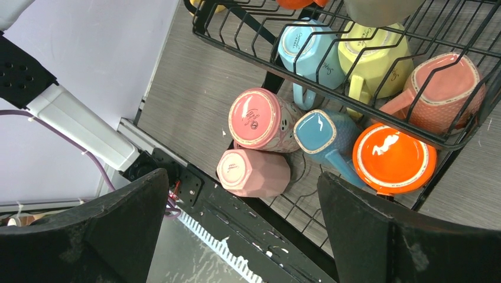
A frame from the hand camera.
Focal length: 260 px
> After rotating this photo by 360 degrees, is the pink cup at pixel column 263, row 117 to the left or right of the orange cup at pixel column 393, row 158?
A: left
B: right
A: left
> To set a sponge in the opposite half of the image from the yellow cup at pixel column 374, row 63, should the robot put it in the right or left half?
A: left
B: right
A: left
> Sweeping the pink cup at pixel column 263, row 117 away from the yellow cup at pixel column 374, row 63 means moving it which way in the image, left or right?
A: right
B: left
B: left
